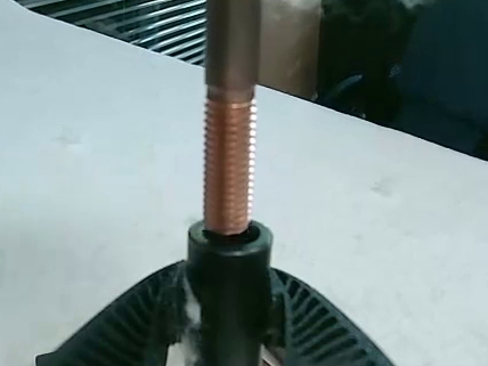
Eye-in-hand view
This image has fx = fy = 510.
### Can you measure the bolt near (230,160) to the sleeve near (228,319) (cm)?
3.6

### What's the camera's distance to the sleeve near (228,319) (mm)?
114

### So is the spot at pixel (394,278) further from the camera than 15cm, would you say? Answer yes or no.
yes

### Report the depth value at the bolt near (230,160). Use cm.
10.7

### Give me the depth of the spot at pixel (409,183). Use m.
0.401

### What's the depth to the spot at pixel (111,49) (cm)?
59.4

